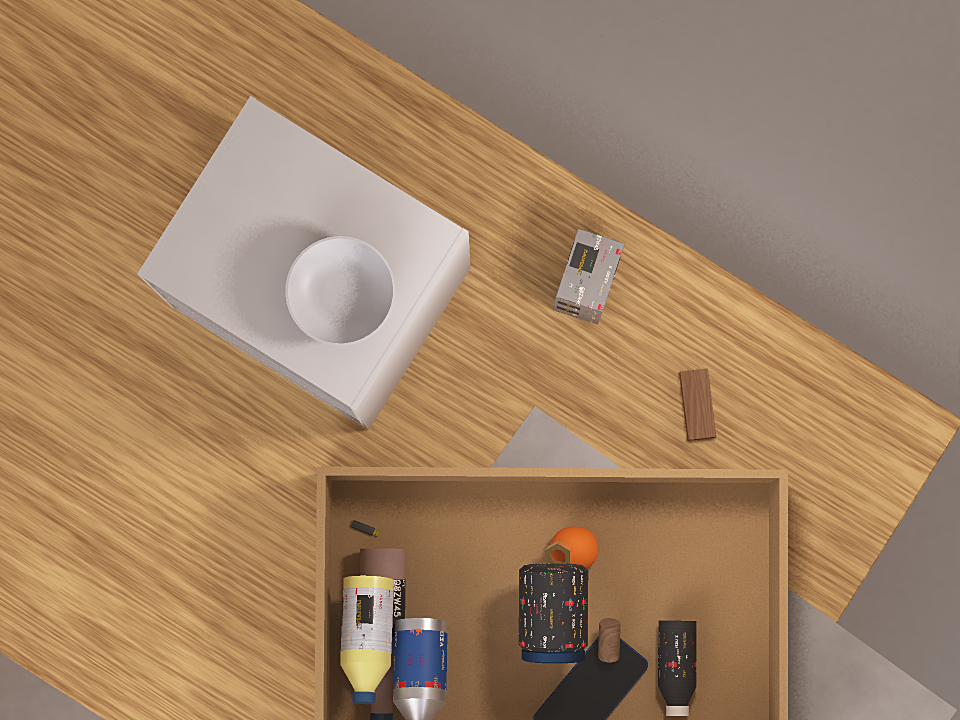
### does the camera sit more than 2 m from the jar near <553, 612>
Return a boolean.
true

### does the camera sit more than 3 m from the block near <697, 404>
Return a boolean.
true

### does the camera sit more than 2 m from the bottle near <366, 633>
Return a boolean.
true

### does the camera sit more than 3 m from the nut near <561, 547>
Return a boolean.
true

